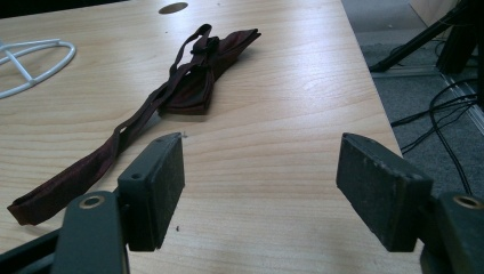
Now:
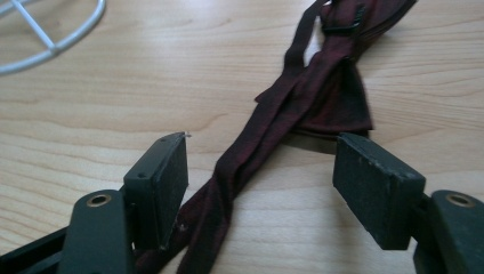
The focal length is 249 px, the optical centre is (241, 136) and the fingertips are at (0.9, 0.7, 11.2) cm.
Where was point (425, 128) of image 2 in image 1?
[249, 103]
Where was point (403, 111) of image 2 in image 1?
[240, 96]
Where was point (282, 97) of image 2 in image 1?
[160, 90]
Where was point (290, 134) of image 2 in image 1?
[164, 111]
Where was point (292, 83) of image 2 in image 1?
[169, 82]
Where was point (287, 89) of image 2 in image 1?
[165, 85]
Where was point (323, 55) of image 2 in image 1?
[186, 65]
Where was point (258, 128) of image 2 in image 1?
[144, 110]
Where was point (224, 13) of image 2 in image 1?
[152, 52]
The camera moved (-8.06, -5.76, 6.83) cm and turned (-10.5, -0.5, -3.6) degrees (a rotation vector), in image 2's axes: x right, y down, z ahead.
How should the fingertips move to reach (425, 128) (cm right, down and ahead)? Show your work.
In image 1: (249, 103)
Lens distortion: small
Without the rotation = (249, 103) rotated by (10.5, 0.5, 3.6) degrees = (255, 56)
Parallax in x = 255 - 425 = -170 px
Pixels from centre = 255 - 241 = 14 px
Depth = (focal length · move right - pixels from centre · move ahead) / parallax = (249 · (-8.06) - 14 · 6.83) / (-170) = (-2006.94 - 95.62) / (-170) = -2102.56 / (-170) = 12.4 cm
Right of the camera = (x - centre x) · depth / focal length = (425 - 241) · 12.4 / 249 = 9.2 cm
Down from the camera = (y - centre y) · depth / focal length = (128 - 136) · 12.4 / 249 = -0.4 cm
Offset = (right, down, depth) - fingertips = (9.2, -0.4, 12.4) - (0.9, 0.7, 11.2) = (8.3, -1.1, 1.2) cm
Is that point where the fingertips would close? no
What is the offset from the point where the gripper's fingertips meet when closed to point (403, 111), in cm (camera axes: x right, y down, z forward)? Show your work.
In image 1: (240, 96)
Lens distortion: small
Without the rotation = (240, 96) rotated by (10.5, 0.5, 3.6) degrees = (246, 47)
Parallax in x = 246 - 403 = -157 px
Pixels from centre = 246 - 241 = 5 px
Depth = (focal length · move right - pixels from centre · move ahead) / parallax = (249 · (-8.06) - 5 · 6.83) / (-157) = (-2006.94 - 34.15) / (-157) = -2041.09 / (-157) = 13.0 cm
Right of the camera = (x - centre x) · depth / focal length = (403 - 241) · 13.0 / 249 = 8.5 cm
Down from the camera = (y - centre y) · depth / focal length = (111 - 136) · 13.0 / 249 = -1.3 cm
Offset = (right, down, depth) - fingertips = (8.5, -1.3, 13.0) - (0.9, 0.7, 11.2) = (7.6, -2.0, 1.8) cm
Is that point where the fingertips would close? no
